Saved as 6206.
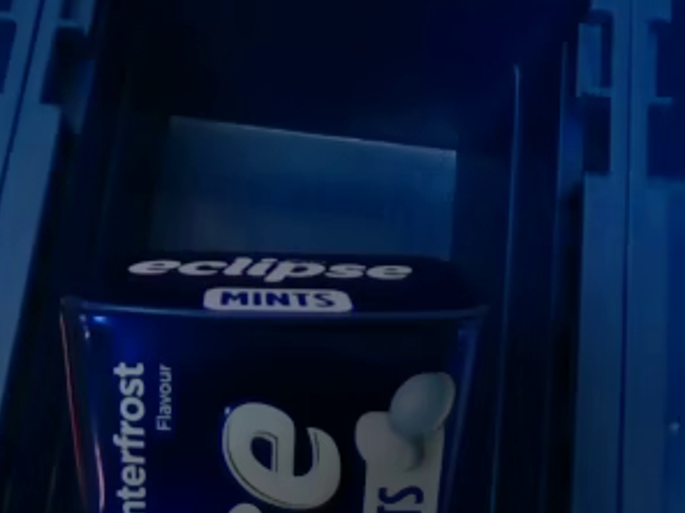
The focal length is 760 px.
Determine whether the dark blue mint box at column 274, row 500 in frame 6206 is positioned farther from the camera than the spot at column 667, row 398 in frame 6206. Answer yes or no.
No
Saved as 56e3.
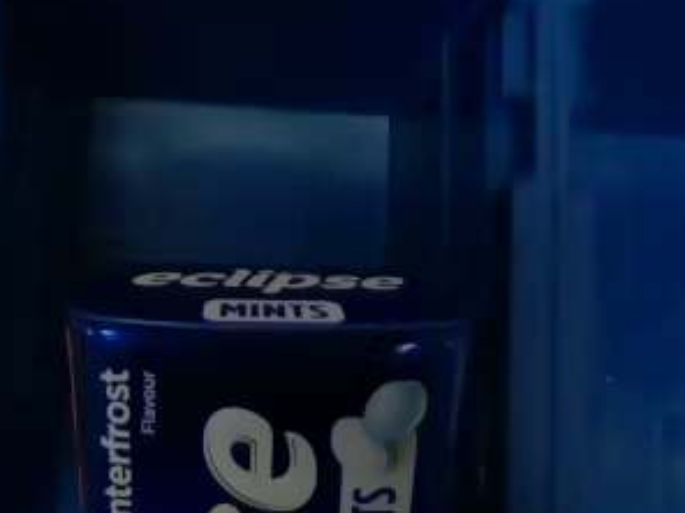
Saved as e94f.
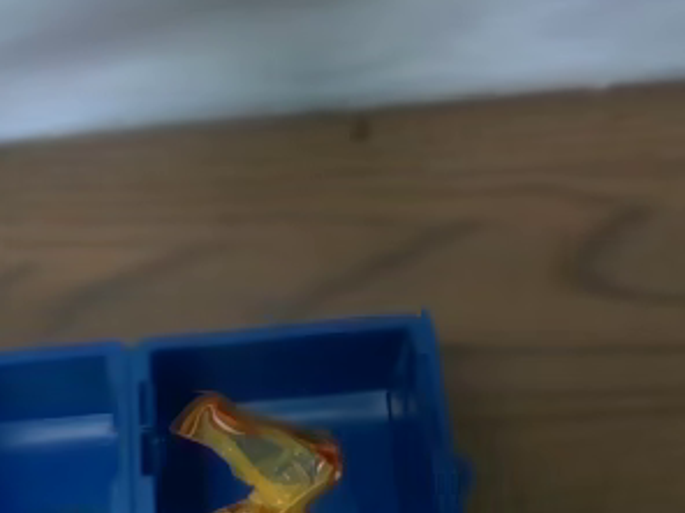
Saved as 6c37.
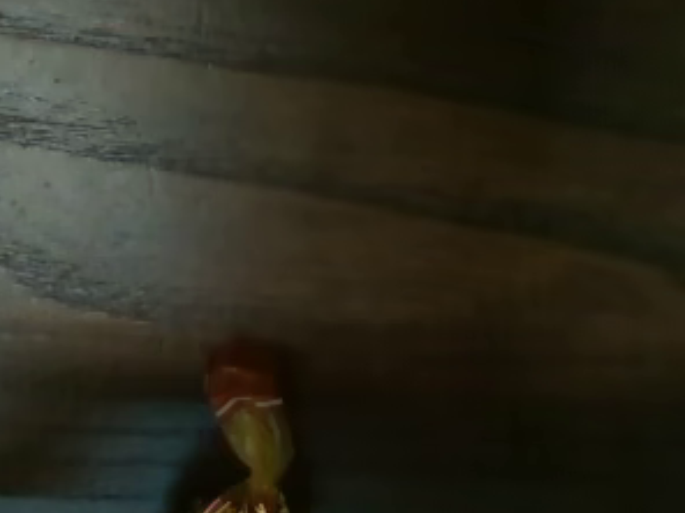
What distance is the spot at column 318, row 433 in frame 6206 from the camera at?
6.3 cm
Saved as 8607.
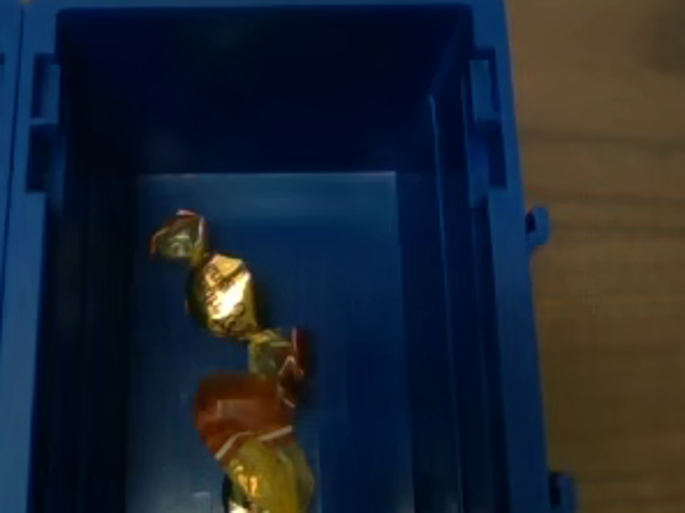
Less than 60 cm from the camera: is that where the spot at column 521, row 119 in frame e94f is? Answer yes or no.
Yes
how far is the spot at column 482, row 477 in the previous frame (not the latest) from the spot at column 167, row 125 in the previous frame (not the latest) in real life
6.5 cm
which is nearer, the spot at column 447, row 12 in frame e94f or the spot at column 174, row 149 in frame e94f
The spot at column 447, row 12 in frame e94f
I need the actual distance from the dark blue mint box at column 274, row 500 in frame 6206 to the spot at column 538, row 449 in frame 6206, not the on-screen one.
7.6 cm
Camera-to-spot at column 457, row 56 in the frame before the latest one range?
9.7 cm
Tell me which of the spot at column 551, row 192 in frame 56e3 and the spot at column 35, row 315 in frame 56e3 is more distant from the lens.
The spot at column 35, row 315 in frame 56e3
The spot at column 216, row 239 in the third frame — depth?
34.5 cm
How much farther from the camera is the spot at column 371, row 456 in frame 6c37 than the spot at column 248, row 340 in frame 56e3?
4.1 cm
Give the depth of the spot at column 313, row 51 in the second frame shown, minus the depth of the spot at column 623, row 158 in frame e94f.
-20.1 cm
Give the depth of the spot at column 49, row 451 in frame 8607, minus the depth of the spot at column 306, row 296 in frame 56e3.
6.4 cm
